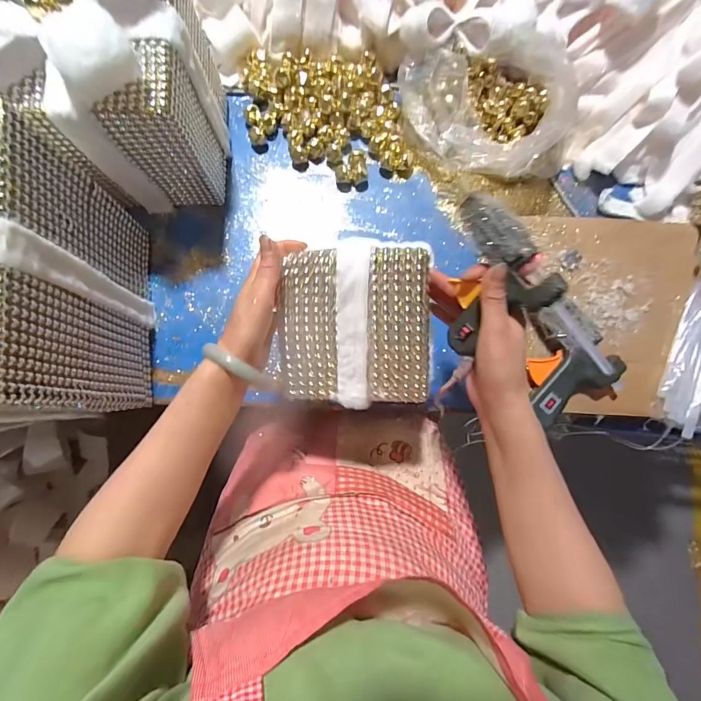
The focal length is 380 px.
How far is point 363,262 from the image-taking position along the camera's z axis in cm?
35.3

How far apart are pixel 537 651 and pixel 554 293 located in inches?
11.69

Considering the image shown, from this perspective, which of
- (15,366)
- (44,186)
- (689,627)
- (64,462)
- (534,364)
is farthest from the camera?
(689,627)

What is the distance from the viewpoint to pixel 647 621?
1188mm

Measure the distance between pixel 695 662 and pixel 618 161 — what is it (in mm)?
1480

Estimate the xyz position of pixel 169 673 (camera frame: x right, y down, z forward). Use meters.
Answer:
(-0.128, 0.229, 0.268)

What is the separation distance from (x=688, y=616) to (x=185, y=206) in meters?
1.75

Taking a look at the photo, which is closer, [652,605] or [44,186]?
[44,186]

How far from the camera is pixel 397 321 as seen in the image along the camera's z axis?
36.8 cm

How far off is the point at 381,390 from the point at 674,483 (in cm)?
135.4

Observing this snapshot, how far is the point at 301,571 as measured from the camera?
351mm

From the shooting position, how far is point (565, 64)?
0.47m

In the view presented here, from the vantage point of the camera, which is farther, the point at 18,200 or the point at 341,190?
the point at 341,190

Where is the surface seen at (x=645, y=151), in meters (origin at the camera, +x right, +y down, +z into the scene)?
(0.432, -0.291, 0.556)

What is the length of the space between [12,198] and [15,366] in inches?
5.51

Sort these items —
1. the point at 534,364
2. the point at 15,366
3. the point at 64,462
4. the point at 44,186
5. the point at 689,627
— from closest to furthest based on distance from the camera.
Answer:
the point at 15,366 < the point at 44,186 < the point at 534,364 < the point at 64,462 < the point at 689,627

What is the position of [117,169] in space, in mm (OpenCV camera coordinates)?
(-287, -223, 466)

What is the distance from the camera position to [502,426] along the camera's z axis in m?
0.33

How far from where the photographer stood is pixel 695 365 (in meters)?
0.54

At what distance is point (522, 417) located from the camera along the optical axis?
0.32 metres

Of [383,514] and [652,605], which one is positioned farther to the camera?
[652,605]

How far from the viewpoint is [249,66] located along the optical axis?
1.909ft

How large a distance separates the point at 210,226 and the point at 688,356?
28.33 inches
